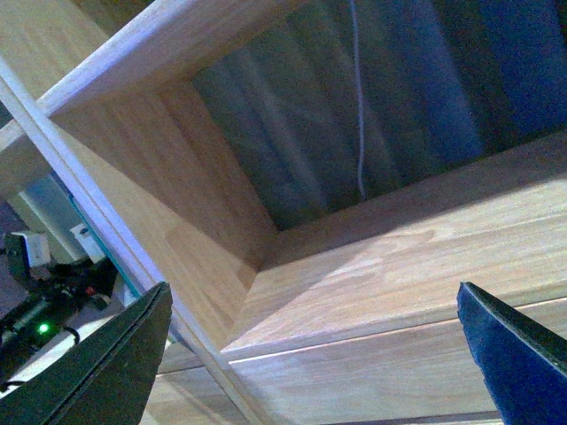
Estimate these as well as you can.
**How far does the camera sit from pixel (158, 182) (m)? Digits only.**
0.446

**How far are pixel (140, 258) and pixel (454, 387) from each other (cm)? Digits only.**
36.6

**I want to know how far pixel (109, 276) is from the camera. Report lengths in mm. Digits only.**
506

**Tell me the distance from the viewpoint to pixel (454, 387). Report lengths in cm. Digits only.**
36.7

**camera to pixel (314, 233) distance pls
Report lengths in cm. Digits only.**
61.0

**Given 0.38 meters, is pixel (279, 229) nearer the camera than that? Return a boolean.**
False

